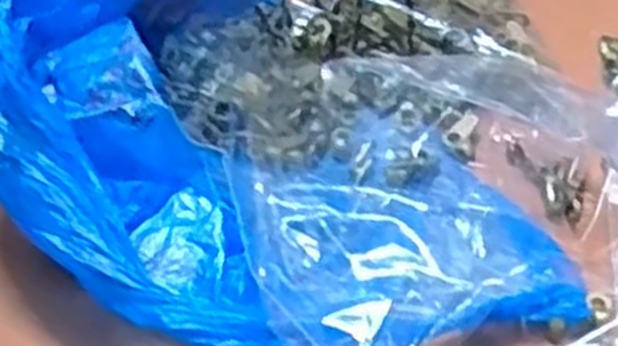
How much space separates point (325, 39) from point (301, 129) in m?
0.041

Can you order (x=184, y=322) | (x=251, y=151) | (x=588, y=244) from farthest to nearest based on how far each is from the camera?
1. (x=251, y=151)
2. (x=588, y=244)
3. (x=184, y=322)

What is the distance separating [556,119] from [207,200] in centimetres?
14.4

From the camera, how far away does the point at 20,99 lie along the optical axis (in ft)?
1.126

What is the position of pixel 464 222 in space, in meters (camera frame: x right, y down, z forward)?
(0.057, 0.018, 0.363)

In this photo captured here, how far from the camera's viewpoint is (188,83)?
42.3 centimetres

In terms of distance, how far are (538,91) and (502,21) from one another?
0.044 metres

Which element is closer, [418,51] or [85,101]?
[85,101]

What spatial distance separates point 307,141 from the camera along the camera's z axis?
404 millimetres

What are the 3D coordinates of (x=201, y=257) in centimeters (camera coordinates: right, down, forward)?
(-3.6, 2.9, 33.9)

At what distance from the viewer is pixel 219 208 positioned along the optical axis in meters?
0.353

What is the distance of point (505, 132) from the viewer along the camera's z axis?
393 millimetres

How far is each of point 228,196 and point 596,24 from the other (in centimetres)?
19.5

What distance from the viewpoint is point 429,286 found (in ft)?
1.110

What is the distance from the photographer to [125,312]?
31.8 cm

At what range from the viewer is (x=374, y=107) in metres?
0.412

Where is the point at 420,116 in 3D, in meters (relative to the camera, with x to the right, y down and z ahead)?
(0.046, -0.023, 0.405)

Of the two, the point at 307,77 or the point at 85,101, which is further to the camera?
the point at 307,77

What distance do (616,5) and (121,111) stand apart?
0.237 metres

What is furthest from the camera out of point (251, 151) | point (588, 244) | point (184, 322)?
point (251, 151)

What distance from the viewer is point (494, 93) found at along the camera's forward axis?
15.89 inches

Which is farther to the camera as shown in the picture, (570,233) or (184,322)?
(570,233)

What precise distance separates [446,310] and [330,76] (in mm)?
130
